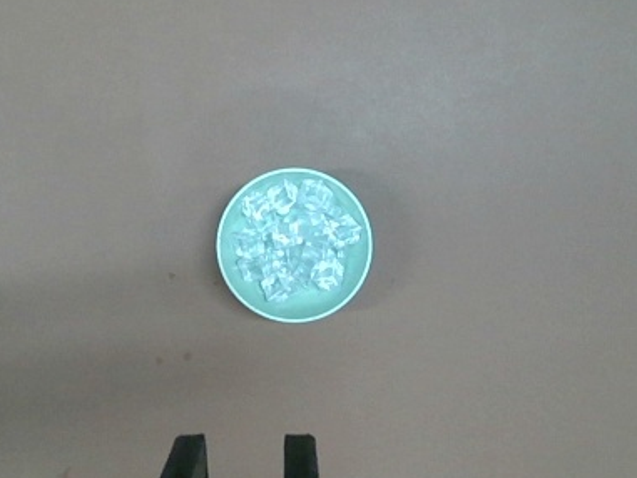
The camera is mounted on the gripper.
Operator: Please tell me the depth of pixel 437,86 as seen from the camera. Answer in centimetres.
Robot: About 59.4 centimetres.
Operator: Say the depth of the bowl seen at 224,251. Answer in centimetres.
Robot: About 57.8 centimetres.
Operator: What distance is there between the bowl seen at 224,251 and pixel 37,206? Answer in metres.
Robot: About 0.185 metres.
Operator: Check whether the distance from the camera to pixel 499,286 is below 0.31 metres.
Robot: No.
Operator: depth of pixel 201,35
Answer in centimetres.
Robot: About 58.1 centimetres.
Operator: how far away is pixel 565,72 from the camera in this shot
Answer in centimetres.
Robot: About 59.6 centimetres.
